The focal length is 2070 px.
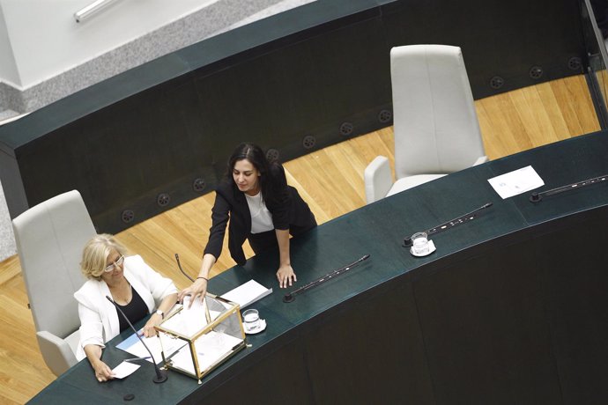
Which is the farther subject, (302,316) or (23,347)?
(23,347)

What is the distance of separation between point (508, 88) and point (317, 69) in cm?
145

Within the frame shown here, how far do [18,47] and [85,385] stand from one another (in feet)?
18.9

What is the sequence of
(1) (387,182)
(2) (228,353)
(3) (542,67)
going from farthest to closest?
(3) (542,67) → (1) (387,182) → (2) (228,353)

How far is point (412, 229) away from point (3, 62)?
5.28m

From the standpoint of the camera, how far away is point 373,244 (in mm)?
8655

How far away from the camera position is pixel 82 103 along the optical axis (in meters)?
11.3

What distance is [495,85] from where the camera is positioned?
12.9 meters

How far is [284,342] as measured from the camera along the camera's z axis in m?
7.91

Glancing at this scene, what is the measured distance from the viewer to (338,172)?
1230cm

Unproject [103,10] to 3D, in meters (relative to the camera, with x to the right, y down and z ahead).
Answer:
(-1.32, -1.27, 13.65)

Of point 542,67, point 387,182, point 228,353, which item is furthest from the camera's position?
point 542,67

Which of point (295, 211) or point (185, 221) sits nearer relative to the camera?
point (295, 211)

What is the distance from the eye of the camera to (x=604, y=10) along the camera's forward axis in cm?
1186

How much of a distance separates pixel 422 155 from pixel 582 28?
2292 millimetres

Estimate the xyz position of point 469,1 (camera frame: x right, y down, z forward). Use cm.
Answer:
(99, -120, 1236)

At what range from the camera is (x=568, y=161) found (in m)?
9.11

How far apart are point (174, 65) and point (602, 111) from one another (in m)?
2.55

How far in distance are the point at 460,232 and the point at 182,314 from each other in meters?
1.42

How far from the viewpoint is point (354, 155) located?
12498mm

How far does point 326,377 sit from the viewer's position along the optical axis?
8223mm

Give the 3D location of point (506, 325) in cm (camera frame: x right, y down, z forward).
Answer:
(85, 51, 866)
